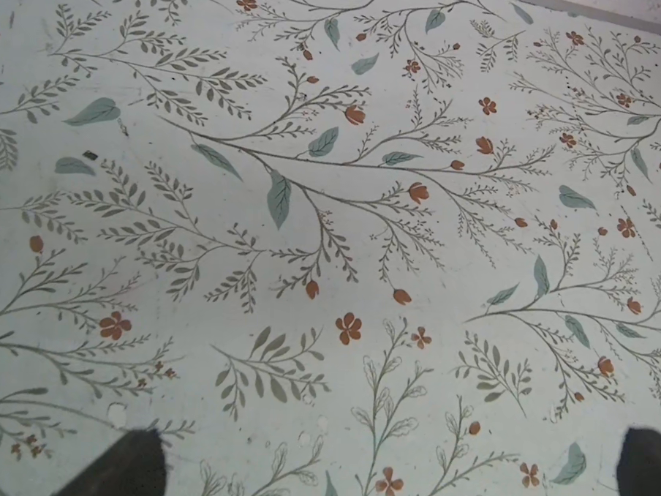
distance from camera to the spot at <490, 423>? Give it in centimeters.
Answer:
29.6
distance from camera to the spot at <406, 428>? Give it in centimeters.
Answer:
29.0
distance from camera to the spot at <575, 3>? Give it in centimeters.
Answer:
48.5
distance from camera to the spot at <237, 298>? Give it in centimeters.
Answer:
30.4
